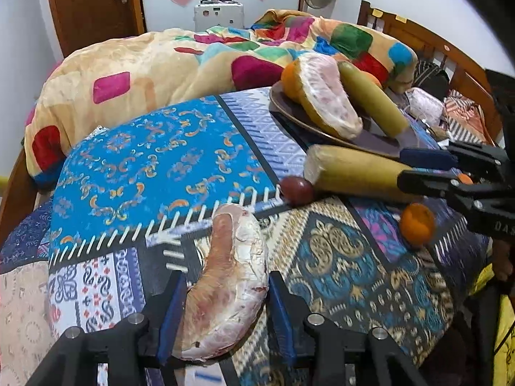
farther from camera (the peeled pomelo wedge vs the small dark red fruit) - the small dark red fruit
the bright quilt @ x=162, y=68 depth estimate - 39.4 cm
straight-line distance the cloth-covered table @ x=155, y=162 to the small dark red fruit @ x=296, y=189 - 12.8 cm
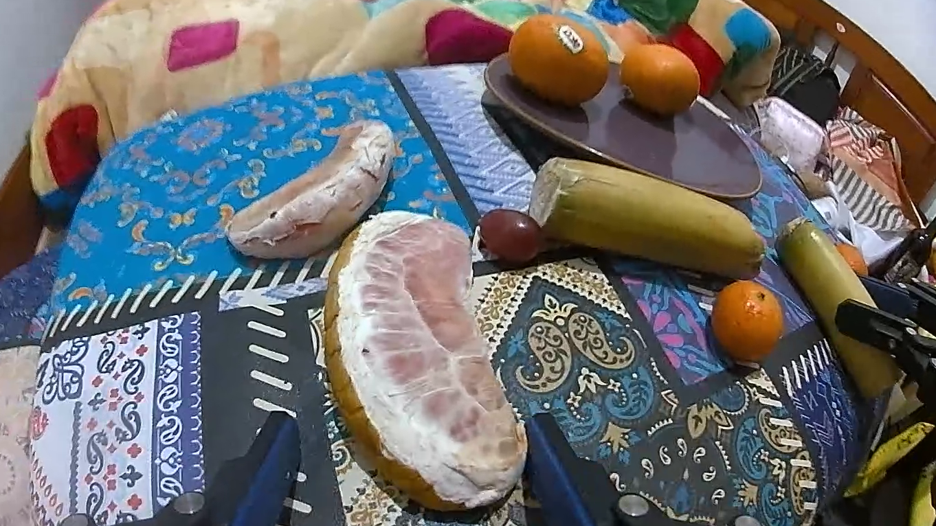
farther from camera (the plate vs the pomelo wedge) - the plate
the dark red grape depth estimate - 15.8 cm
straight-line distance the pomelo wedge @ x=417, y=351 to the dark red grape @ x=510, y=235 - 6.8 cm
